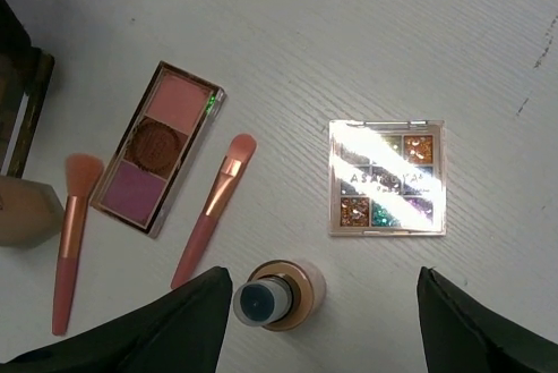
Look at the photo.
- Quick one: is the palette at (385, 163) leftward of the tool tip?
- No.
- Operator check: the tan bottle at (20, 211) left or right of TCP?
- From the hand's current position, the tan bottle at (20, 211) is to the left.
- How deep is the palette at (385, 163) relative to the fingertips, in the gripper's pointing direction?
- Along the tool axis, the palette at (385, 163) sits beyond the tool tip by 125 mm.
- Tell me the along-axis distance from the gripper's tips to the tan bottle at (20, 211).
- The fingertips would draw even with the tan bottle at (20, 211) after a forward move of 87 mm.
